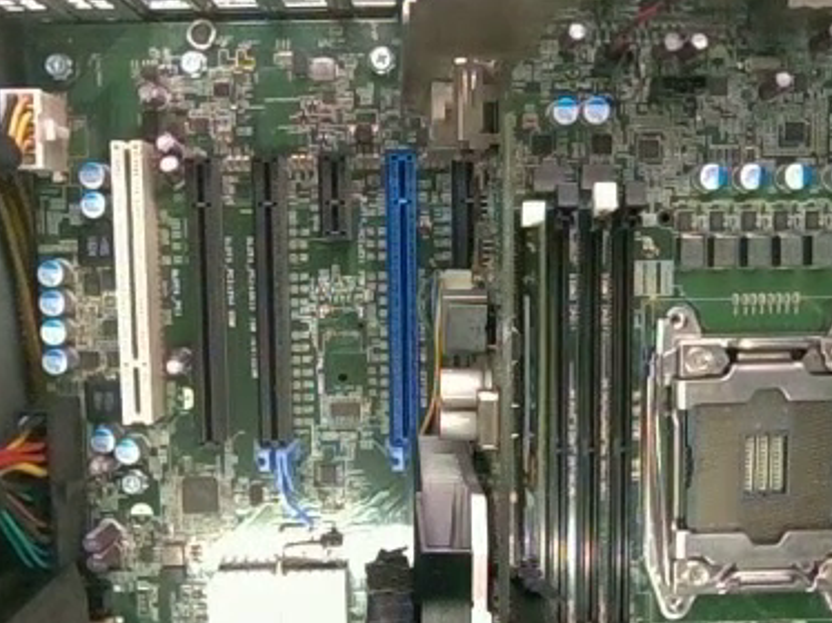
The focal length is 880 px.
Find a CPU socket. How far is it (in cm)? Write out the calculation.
Location: (764, 441)
Edges: (759, 335), (763, 591)
Apparent span = √((763 - 759)² + (591 - 335)²) = 256 px
True span ≈ 8.4 cm
Depth = focal length × true span / apparent span = 880 × 8.4 / 256 = 28.9 cm
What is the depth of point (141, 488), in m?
0.28
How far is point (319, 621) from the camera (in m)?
0.28
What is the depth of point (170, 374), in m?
0.28
